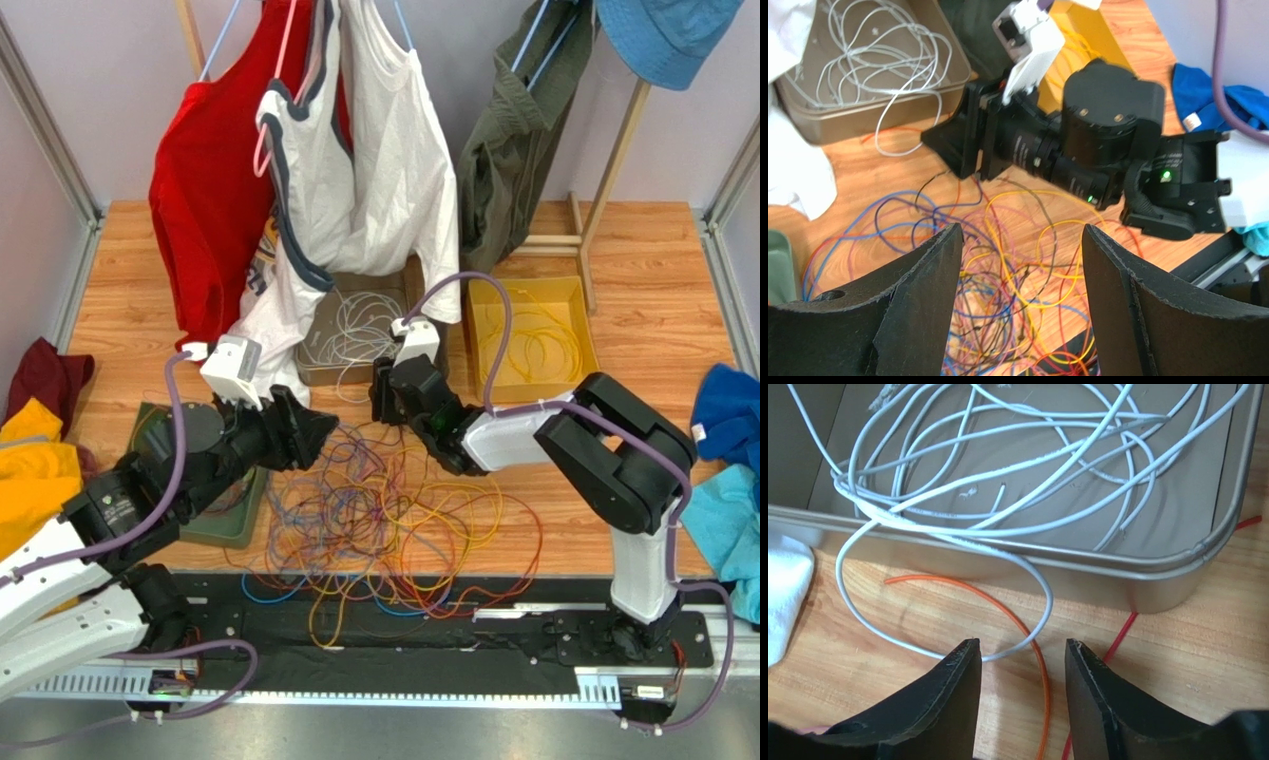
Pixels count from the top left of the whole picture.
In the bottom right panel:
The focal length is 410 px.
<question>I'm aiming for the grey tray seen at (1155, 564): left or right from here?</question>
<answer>right</answer>
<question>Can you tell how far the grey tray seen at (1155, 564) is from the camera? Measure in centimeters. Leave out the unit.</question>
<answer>10.2</answer>
